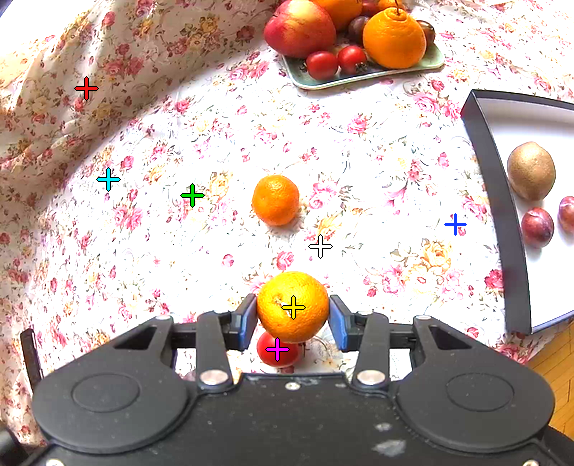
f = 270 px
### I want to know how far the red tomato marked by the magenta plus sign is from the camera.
0.177m

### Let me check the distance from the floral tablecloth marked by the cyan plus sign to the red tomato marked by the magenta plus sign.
0.292m

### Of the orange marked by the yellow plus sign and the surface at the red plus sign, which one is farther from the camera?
the surface at the red plus sign

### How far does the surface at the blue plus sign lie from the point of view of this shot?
0.190m

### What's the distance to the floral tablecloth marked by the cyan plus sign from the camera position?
0.278m

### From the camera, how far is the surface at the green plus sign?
0.244m

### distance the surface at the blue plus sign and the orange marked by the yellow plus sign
0.157m

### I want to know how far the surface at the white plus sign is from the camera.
0.209m

